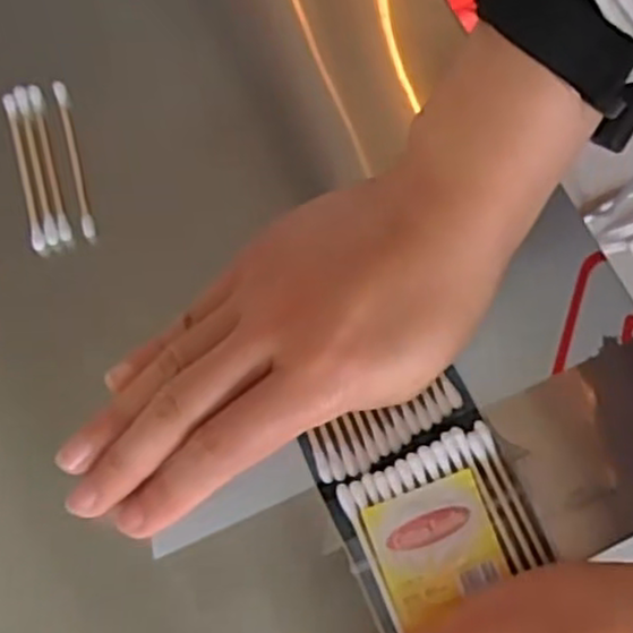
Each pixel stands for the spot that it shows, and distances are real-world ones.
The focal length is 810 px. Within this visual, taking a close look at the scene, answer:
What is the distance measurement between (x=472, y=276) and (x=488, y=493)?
72mm

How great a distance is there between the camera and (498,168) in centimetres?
25.8

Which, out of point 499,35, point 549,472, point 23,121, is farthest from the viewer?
point 23,121

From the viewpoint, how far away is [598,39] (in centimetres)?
22.9

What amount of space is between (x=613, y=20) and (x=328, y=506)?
0.581 feet

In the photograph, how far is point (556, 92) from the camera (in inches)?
9.57

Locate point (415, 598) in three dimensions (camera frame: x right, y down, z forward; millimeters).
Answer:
(32, 91, 264)

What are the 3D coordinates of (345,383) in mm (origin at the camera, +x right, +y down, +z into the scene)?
(9, 20, 250)

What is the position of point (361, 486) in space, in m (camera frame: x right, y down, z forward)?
(0.015, 0.057, 0.273)

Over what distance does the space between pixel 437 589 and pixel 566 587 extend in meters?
0.04

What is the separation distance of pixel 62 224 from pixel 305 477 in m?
0.13

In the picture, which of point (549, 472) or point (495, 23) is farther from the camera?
point (549, 472)

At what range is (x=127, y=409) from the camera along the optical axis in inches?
10.67

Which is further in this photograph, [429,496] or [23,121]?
[23,121]

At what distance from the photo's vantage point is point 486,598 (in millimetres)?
254

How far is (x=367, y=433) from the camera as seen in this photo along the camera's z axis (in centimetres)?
28.3

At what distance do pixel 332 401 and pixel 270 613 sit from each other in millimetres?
76

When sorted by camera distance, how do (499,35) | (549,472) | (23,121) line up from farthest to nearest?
(23,121) → (549,472) → (499,35)

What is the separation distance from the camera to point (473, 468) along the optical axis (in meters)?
0.27

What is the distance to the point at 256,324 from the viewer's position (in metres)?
0.26

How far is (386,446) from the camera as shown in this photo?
0.924ft

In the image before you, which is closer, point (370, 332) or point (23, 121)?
point (370, 332)

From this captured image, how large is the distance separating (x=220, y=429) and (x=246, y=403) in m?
0.01
